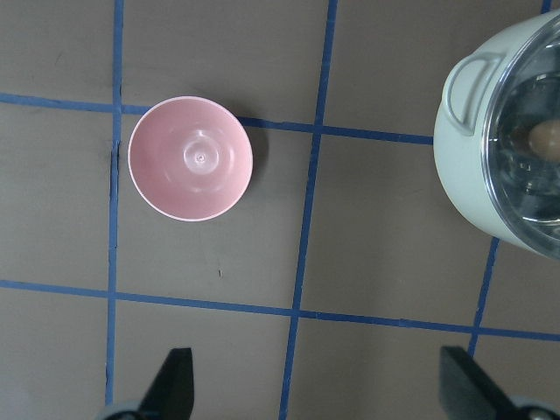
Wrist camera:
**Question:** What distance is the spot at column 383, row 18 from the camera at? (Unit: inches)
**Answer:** It's 18.0 inches away.

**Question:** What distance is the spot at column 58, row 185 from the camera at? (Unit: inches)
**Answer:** It's 19.6 inches away.

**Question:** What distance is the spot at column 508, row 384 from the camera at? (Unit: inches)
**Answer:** It's 21.5 inches away.

